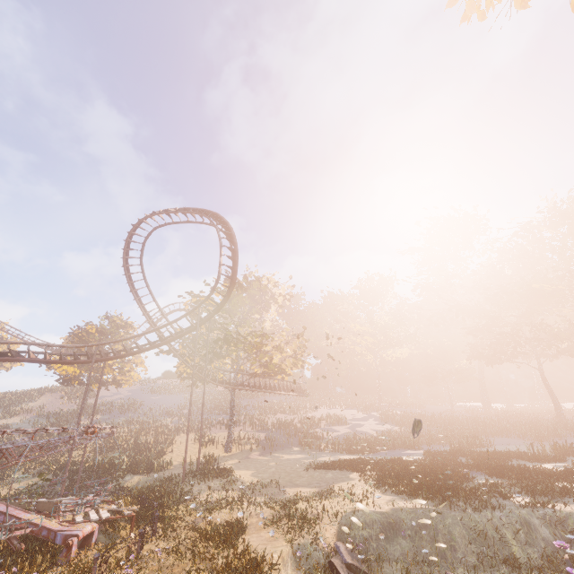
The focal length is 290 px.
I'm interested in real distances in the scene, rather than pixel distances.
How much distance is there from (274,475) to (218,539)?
33.4ft

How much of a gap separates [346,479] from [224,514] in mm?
7772

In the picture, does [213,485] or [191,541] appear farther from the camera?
[213,485]

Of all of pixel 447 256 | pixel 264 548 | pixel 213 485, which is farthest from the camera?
pixel 447 256

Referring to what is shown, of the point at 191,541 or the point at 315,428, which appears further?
the point at 315,428

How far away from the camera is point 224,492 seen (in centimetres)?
1655

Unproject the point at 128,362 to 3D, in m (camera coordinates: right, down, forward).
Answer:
(-22.94, 10.98, 41.59)

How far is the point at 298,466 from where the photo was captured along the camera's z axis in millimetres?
22000

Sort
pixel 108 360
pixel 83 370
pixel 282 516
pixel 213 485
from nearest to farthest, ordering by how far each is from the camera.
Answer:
1. pixel 282 516
2. pixel 213 485
3. pixel 108 360
4. pixel 83 370

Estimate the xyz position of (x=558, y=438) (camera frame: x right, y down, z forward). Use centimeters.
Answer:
(3066, 1708, 3244)

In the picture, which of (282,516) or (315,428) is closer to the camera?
(282,516)

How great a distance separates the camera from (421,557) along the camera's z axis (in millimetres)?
9336

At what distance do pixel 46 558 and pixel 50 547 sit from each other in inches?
43.0

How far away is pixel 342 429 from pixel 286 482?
76.0 ft

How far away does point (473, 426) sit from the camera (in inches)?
1439

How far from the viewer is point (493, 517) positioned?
390 inches

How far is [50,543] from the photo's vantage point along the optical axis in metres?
10.6

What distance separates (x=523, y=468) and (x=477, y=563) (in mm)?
10099

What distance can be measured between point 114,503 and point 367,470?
14.5 m

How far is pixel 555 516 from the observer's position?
1007 cm

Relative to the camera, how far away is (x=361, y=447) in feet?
95.1

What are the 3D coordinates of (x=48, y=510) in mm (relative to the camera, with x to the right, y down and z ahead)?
(-10449, 9819, 12594)

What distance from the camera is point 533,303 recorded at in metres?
42.3
